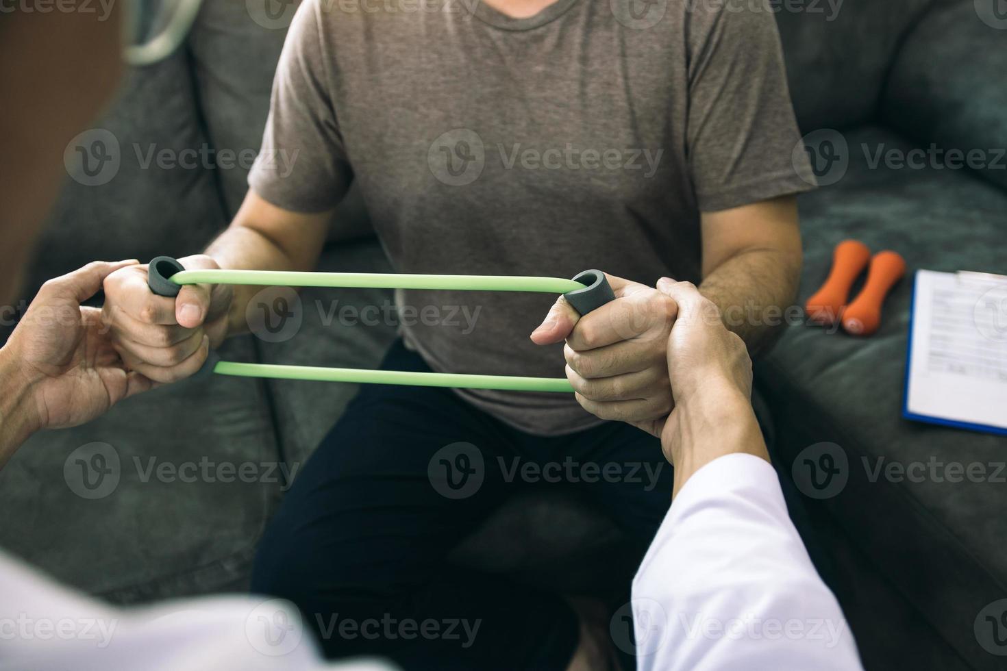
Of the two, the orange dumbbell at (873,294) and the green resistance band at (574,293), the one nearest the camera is the green resistance band.
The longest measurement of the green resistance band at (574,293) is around 0.39 m.
